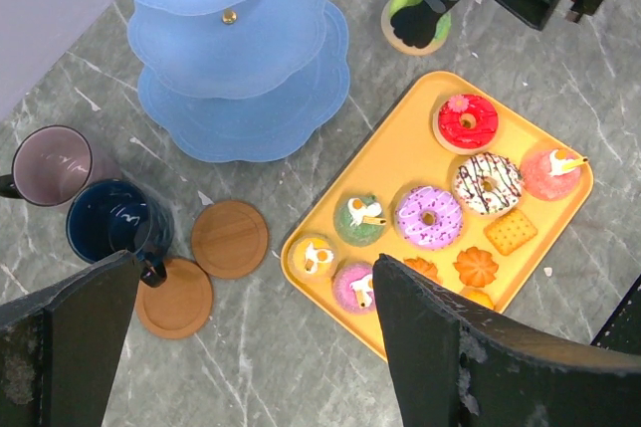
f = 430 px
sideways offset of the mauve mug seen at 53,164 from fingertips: left by 25 cm
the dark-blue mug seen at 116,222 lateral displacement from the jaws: left by 18 cm
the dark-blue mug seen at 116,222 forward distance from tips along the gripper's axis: 22 cm
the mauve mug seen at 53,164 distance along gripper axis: 27 cm
